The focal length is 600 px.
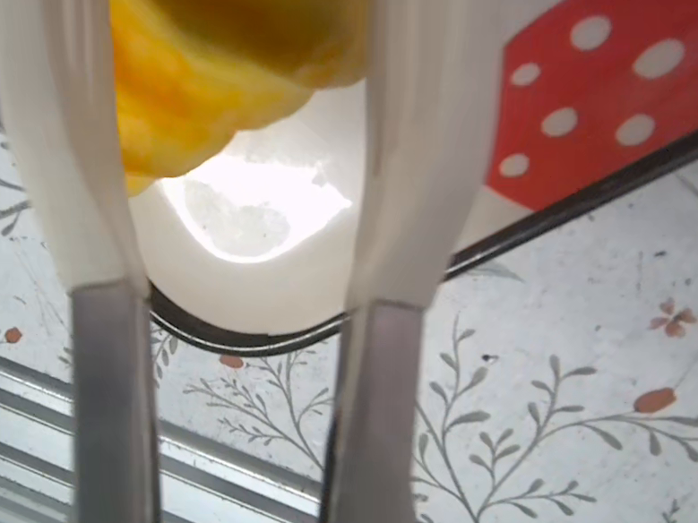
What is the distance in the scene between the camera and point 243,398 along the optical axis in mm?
210

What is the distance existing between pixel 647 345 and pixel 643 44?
0.08 meters

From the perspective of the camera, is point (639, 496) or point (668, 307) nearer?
point (668, 307)

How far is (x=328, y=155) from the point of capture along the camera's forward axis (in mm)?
167

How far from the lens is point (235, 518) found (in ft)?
0.77

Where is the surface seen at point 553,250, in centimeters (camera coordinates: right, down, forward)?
(5.3, -0.2, 17.7)

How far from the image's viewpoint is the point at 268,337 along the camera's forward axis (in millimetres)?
179

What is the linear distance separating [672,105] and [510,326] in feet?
0.22

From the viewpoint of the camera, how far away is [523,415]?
20.0 cm

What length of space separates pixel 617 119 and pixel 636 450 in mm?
100

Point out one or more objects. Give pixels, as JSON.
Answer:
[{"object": "croissant", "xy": [221, 10]}]

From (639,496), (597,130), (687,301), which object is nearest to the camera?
(597,130)

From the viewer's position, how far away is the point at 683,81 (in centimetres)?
14.9

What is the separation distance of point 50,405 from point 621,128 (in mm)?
209

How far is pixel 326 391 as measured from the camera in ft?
0.67

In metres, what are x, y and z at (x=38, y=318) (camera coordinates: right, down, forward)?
(-0.116, 0.020, 0.205)

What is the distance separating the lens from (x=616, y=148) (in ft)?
0.50
